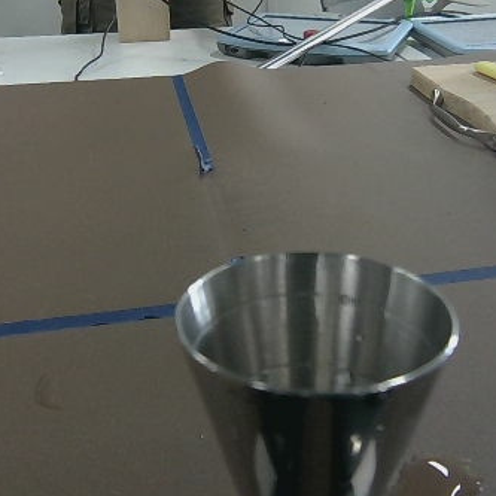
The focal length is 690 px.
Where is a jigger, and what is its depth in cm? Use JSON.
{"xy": [319, 350], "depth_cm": 19.5}
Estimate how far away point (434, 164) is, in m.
0.482
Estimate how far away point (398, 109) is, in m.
0.591
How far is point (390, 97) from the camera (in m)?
0.621
